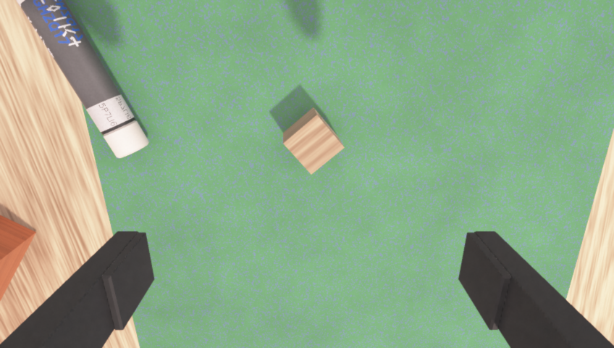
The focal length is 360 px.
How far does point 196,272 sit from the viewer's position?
9.49 inches

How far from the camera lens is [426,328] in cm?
27.0

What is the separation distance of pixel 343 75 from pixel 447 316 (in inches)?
7.59

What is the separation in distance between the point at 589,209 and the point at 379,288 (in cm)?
15.1

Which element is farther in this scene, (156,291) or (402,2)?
(156,291)

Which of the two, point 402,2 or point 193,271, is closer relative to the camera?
point 402,2

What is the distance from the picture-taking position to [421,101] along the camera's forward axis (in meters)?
0.211

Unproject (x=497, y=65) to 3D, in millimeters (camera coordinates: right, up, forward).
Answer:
(109, 62, 206)

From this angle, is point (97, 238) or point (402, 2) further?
point (97, 238)

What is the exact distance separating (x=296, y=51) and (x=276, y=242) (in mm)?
120

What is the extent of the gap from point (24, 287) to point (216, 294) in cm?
12.4

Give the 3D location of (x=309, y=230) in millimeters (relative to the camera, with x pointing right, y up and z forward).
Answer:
(2, -37, 236)

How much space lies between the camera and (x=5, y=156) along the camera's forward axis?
0.207 metres

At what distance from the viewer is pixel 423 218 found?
0.238 m

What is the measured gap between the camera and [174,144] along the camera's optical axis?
0.210 m

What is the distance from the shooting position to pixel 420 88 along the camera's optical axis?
8.19 inches

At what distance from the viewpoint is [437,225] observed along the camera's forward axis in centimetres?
24.0
